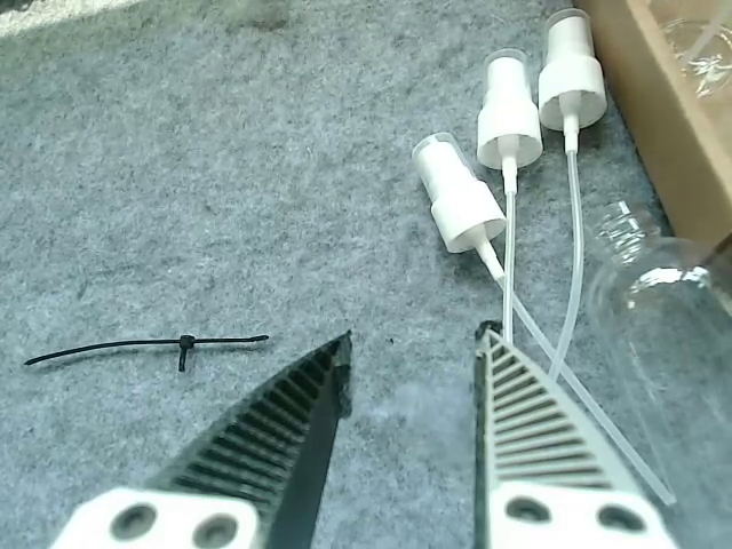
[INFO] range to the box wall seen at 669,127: 16 cm
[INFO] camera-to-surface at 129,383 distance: 21 cm
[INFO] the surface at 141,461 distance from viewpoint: 20 cm
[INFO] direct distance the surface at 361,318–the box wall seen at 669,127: 12 cm
